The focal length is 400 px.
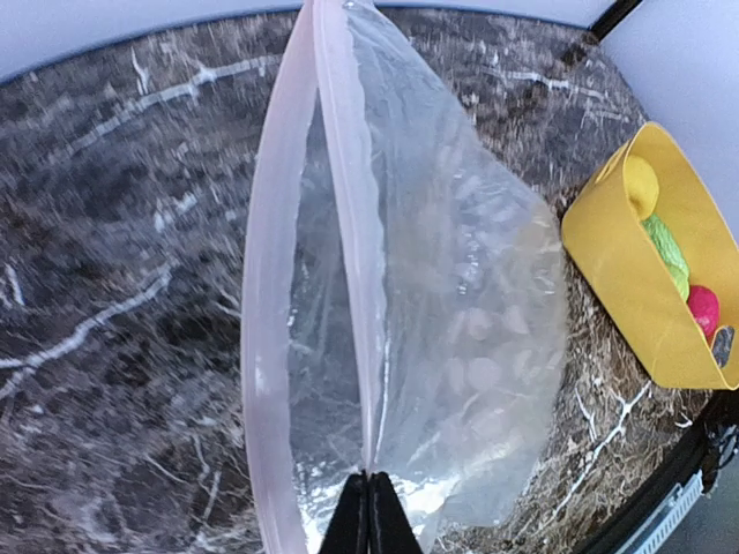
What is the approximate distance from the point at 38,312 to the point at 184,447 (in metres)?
0.168

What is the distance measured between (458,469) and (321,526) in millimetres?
131

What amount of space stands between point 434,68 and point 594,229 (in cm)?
26.5

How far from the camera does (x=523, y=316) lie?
373 millimetres

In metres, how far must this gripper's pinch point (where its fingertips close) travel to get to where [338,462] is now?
0.209

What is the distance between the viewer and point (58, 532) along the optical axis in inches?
8.33

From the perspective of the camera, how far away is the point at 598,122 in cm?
50.9

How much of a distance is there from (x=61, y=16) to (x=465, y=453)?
2.002 feet

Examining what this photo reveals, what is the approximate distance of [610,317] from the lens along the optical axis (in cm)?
40.9

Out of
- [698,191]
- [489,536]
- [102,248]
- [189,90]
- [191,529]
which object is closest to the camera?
[191,529]

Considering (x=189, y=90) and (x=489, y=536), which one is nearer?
(x=489, y=536)

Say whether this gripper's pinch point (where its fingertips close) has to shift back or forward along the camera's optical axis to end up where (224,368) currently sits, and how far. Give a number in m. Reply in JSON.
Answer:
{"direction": "forward", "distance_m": 0.197}

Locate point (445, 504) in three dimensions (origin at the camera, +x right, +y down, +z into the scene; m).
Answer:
(0.075, 0.199, 0.304)

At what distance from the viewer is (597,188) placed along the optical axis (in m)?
0.352

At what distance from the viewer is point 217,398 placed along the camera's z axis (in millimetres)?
282

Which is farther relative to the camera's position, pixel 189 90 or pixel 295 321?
pixel 189 90

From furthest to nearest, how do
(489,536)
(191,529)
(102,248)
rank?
1. (489,536)
2. (102,248)
3. (191,529)

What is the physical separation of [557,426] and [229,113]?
17.76 inches

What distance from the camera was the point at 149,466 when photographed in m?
0.253

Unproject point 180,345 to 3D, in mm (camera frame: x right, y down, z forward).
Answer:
(-139, 52, 284)

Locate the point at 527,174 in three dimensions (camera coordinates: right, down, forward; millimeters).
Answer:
(196, -121, 426)

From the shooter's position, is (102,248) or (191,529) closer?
(191,529)

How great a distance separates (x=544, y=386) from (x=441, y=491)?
148 mm

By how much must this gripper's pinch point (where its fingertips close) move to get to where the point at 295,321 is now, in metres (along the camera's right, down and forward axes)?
(-0.053, -0.020, 0.214)

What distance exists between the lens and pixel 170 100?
333 millimetres

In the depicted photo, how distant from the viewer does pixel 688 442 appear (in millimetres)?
406

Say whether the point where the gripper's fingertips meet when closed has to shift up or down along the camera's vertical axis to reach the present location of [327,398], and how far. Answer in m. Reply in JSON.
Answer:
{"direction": "down", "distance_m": 0.039}
